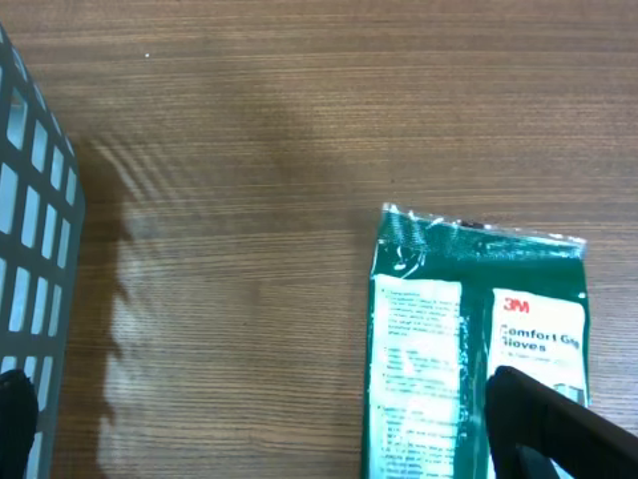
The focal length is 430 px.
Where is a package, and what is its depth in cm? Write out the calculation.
Position in the image: (477, 308)
Edge pixels: (367, 341), (586, 349)
Size in the image = sqrt((586 - 367)^2 + (349 - 341)^2) = 219 px
Physical size ≈ 13.1 cm
Depth = focal length * physical size / size in the image = 430 * 13.1 / 219 = 25.7 cm
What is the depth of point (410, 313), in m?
0.26
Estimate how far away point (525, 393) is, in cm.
7.9
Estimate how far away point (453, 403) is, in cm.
24.6
